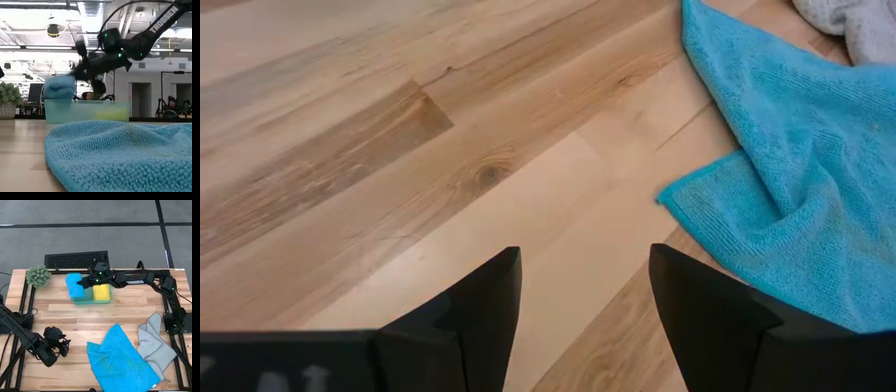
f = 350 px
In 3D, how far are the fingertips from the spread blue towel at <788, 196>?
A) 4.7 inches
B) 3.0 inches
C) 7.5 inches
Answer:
C) 7.5 inches
